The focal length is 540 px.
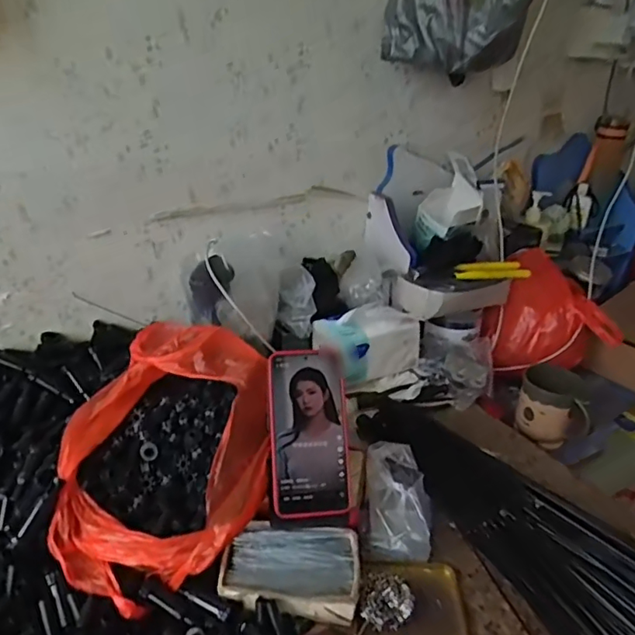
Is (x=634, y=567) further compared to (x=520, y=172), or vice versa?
(x=520, y=172)

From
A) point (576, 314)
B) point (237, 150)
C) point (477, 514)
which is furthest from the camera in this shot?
point (576, 314)

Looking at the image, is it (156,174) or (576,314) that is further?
(576,314)

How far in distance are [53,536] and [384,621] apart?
0.312m

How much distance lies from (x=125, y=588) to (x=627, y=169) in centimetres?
119.9

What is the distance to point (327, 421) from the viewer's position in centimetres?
56.1

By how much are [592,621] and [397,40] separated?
764 mm

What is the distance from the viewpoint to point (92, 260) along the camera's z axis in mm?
770

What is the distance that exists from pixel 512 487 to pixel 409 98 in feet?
2.210

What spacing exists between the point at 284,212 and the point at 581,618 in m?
0.673

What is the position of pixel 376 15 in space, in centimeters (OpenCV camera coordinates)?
(8.9, -45.2, 81.5)

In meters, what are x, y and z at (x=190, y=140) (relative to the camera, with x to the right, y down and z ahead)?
(-0.180, -0.250, 0.770)

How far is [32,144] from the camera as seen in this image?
670 mm

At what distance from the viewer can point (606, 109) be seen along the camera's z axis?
4.218 ft

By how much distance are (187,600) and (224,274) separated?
39.9cm

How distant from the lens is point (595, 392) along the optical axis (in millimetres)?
1049

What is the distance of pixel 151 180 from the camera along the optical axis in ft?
2.506

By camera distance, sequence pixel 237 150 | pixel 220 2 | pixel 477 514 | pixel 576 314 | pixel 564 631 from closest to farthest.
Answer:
pixel 564 631, pixel 477 514, pixel 220 2, pixel 237 150, pixel 576 314

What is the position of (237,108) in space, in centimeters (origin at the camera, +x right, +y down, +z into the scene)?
(-11.5, -30.1, 78.4)

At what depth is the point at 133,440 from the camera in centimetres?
59.7

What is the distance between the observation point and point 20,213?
697mm

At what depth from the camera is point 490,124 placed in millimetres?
1085

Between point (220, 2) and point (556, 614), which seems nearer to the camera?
point (556, 614)
